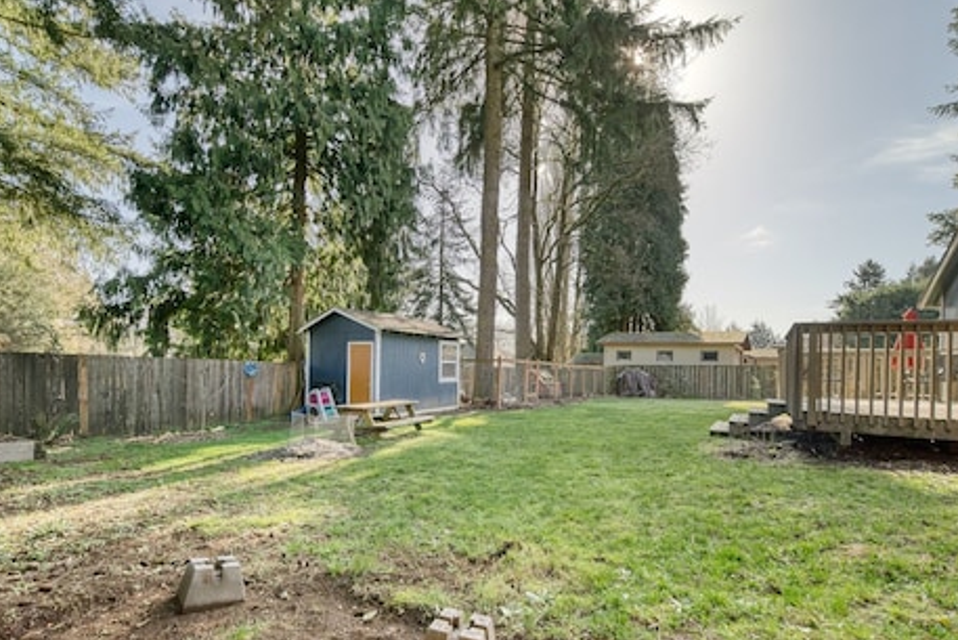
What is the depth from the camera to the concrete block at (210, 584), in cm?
260.2
